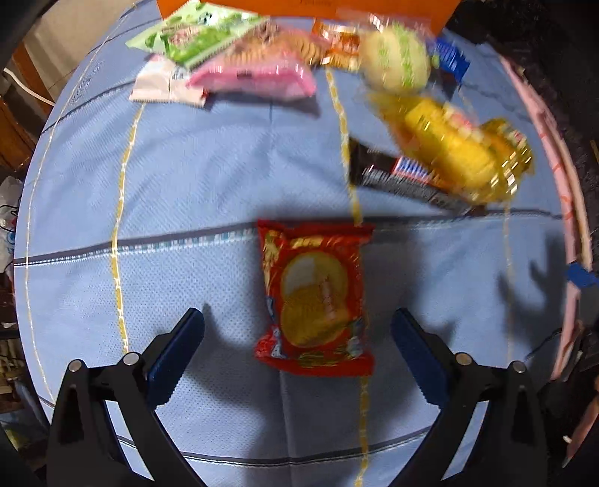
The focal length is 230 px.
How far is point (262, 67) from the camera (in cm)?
10.9
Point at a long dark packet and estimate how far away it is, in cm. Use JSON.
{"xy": [402, 176], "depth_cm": 13.3}
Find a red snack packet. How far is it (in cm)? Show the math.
Position in the image: (310, 262)
Endpoints: (266, 297), (362, 300)
Apparent size = √((362 - 266)² + (300 - 297)²) = 96 px
True size ≈ 5.4 cm
Distance from the camera = focal length × true size / apparent size = 230 × 5.4 / 96 = 12.9 cm
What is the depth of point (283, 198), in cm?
14.8
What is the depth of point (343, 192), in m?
0.153
